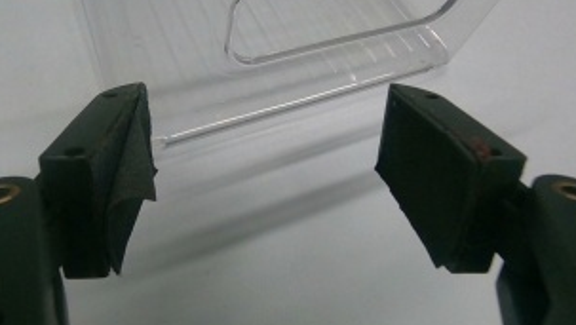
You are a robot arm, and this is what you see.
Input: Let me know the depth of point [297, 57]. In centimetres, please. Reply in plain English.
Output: From the viewpoint of this photo, point [297, 57] is 18.0 cm away.
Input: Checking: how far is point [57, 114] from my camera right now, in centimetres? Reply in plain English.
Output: Measured from the camera, point [57, 114] is 14.3 cm away.
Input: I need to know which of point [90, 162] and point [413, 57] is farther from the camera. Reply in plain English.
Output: Of point [90, 162] and point [413, 57], the camera is farther from point [413, 57].
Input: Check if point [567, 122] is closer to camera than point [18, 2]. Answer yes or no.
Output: No
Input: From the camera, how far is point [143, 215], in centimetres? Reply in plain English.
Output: Point [143, 215] has a depth from the camera of 13.5 cm.
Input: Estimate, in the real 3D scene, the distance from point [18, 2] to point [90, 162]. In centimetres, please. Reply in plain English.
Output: Going straight from point [18, 2] to point [90, 162] covers 14.1 cm.
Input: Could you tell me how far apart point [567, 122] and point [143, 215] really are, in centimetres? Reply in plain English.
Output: Point [567, 122] and point [143, 215] sit about 19.0 cm from each other.
